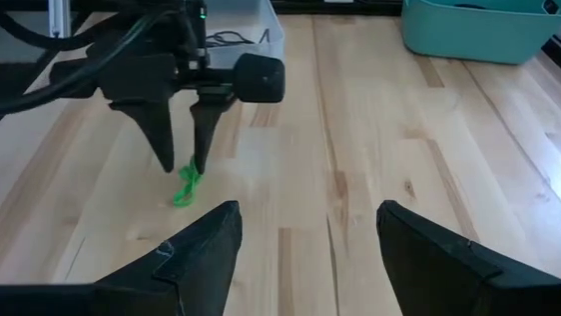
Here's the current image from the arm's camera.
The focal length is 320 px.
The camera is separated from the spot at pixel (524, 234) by 28 cm.
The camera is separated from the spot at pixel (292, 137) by 36 cm.
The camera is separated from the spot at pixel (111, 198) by 30 cm.
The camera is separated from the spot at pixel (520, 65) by 46 cm.
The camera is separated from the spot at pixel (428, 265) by 8 cm.
